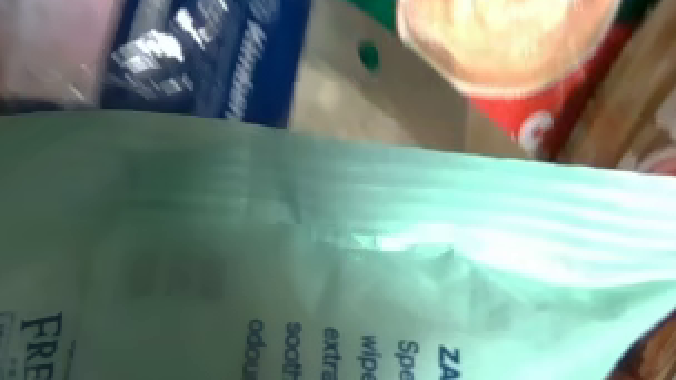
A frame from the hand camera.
Query: What depth does the camera see point [290, 121] at?
Result: 185 mm
Query: Order point [430, 58] and point [343, 216] by distance to the camera: which is closest?
Result: point [343, 216]
Query: i need the depth for point [390, 114]
Result: 186 mm
